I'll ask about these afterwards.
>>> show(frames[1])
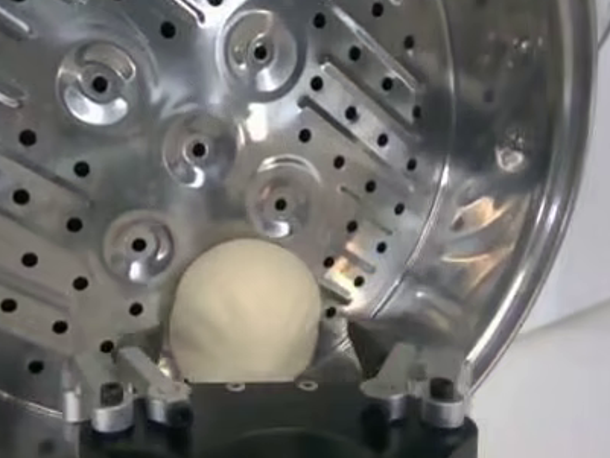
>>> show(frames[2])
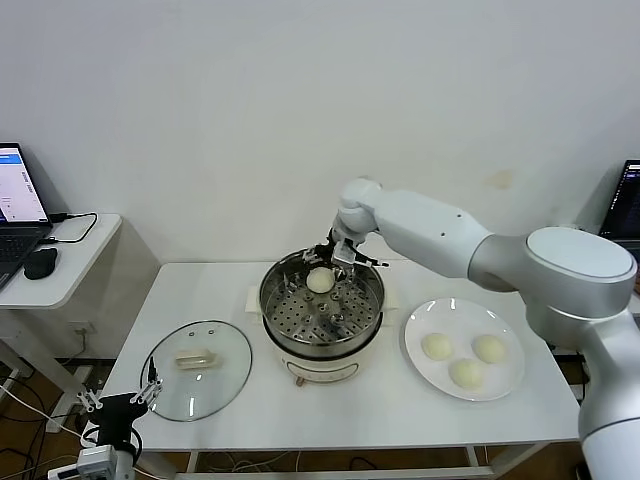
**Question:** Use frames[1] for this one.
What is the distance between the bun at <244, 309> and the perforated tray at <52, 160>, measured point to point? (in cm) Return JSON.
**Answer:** {"estimate_cm": 10.8}

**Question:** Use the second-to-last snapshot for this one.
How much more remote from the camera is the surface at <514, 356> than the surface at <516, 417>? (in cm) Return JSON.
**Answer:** {"estimate_cm": 7.8}

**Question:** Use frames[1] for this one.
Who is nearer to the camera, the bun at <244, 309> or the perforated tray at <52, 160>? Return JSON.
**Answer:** {"estimate": "perforated tray"}

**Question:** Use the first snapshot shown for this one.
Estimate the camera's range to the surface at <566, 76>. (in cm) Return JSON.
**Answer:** {"estimate_cm": 21.9}

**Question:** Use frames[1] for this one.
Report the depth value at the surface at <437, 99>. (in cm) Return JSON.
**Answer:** {"estimate_cm": 27.6}

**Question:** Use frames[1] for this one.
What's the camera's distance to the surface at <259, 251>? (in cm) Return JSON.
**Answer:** {"estimate_cm": 25.0}

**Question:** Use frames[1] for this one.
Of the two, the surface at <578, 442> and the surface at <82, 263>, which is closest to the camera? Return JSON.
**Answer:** {"estimate": "surface at <82, 263>"}

